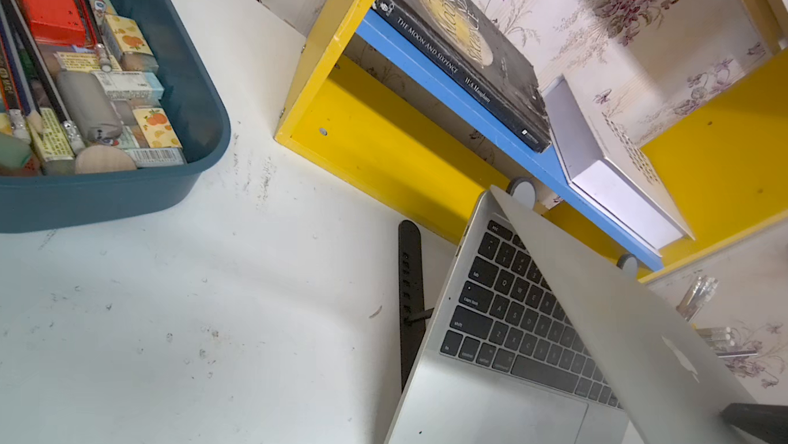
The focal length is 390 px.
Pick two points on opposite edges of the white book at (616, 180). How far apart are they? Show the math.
Actual span ≈ 24.6 cm
Endpoints: (546, 92), (667, 244)
Span in the image = sqrt((667 - 546)^2 + (244 - 92)^2) = 194 px
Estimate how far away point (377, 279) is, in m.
0.383
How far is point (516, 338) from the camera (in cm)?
30.9
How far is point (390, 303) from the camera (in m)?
0.379
